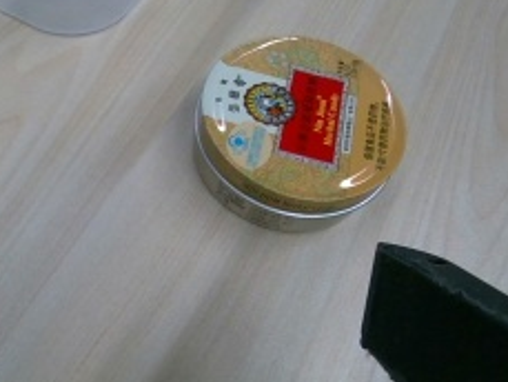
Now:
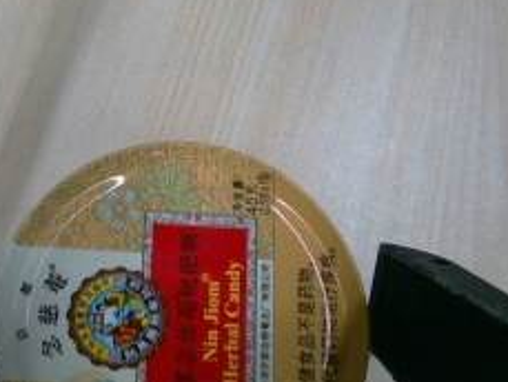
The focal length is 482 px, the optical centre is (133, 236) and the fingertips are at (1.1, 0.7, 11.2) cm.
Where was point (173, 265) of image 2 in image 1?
[302, 88]
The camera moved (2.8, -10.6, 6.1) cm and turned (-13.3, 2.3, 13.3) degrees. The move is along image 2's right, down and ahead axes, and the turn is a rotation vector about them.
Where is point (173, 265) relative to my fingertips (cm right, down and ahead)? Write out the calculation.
Same point in image 1: (302, 88)
Lens distortion: small
Without the rotation = (302, 88) rotated by (13.3, -2.3, -13.3) degrees = (243, -81)
Parallax in y = -81 - 265 = -346 px
Pixels from centre = -81 - 236 = -317 px
Depth = (focal length * move down - pixels from centre * move ahead) / parallax = (482 * (-10.6) - (-317) * 6.1) / (-346) = (-5109.2 - (-1933.7)) / (-346) = -3175.5 / (-346) = 9.2 cm
Right of the camera = (x - centre x) * depth / focal length = (173 - 133) * 9.2 / 482 = 0.8 cm
Down from the camera = (y - centre y) * depth / focal length = (265 - 236) * 9.2 / 482 = 0.6 cm
Offset = (right, down, depth) - fingertips = (0.8, 0.6, 9.2) - (1.1, 0.7, 11.2) = (-0.3, -0.1, -2.0) cm
Between the fingers? yes
